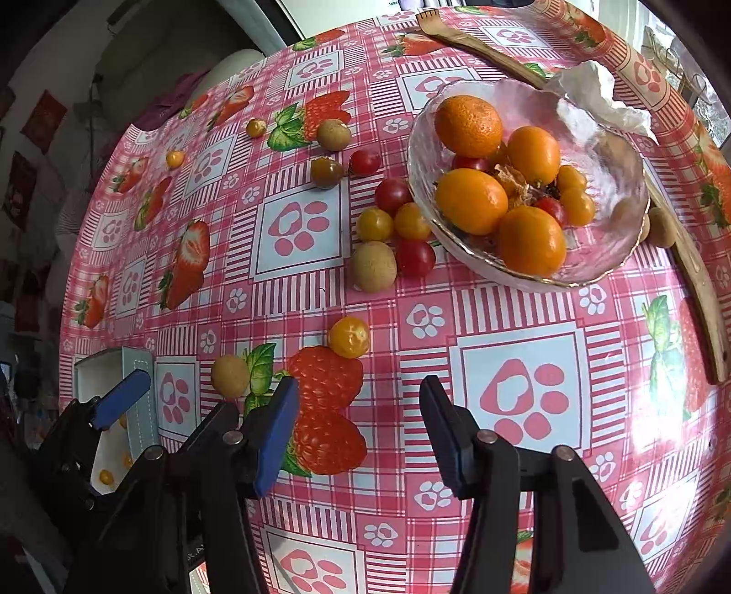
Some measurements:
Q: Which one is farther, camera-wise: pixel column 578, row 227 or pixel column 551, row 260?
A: Pixel column 578, row 227.
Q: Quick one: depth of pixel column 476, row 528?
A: 44 mm.
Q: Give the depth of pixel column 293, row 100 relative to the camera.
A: 232 mm.
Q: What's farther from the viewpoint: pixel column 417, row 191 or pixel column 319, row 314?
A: Pixel column 319, row 314.
